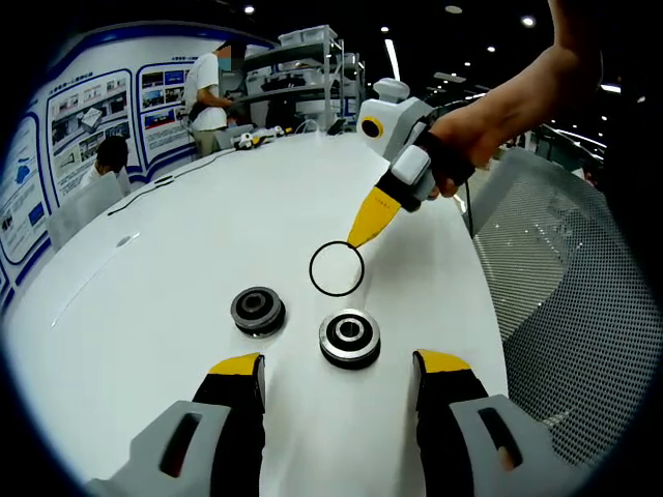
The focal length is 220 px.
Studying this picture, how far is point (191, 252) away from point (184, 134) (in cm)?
238.3

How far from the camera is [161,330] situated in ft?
0.491

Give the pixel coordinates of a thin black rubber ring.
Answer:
(312, 268)

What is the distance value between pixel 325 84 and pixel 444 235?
6.966 feet

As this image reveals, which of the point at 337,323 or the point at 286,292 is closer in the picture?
the point at 337,323

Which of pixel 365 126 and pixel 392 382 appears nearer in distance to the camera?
pixel 392 382

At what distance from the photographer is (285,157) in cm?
69.3

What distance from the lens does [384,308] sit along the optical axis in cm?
18.0

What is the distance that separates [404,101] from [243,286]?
0.247 metres

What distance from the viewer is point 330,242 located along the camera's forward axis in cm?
24.0

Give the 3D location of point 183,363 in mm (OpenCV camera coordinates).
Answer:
(-121, 87, 128)

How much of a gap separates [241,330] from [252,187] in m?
0.369

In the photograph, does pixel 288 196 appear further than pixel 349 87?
No

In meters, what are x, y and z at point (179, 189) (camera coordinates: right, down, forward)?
(-0.463, -0.191, 0.514)

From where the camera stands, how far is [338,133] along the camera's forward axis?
1.324 m

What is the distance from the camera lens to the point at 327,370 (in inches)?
5.34

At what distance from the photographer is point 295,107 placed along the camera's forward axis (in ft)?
7.641

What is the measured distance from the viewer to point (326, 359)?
14.3cm
